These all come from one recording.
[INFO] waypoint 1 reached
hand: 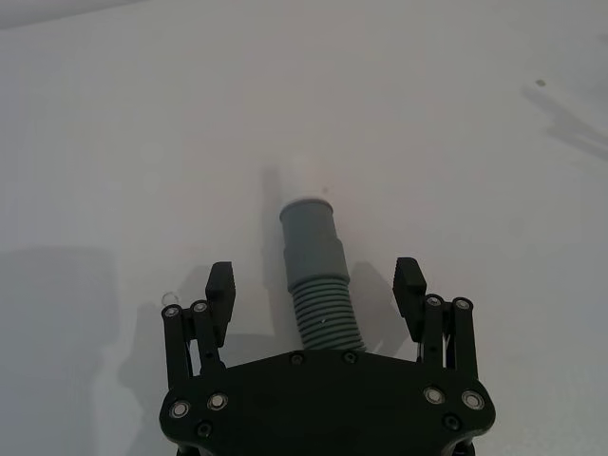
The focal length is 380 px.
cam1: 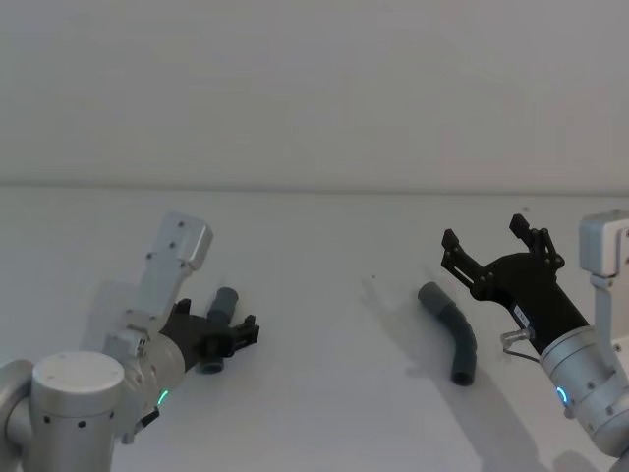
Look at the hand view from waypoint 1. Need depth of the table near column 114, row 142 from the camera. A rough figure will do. ~20cm.
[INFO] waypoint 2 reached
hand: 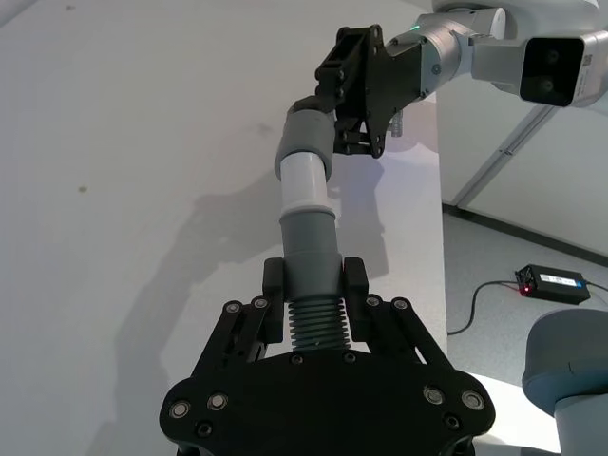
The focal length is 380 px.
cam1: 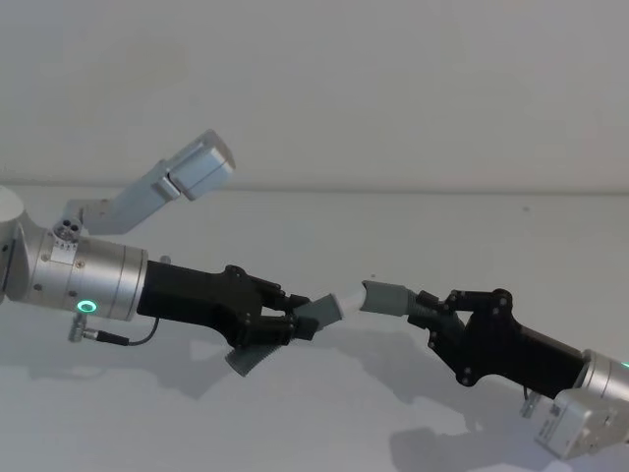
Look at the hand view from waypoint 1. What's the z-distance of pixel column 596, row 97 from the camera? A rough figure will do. ~25cm.
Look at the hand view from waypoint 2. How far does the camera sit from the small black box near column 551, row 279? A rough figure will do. ~168cm.
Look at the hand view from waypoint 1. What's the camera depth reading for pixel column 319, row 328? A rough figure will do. ~15cm.
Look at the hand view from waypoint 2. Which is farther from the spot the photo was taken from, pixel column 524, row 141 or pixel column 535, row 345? Pixel column 524, row 141.
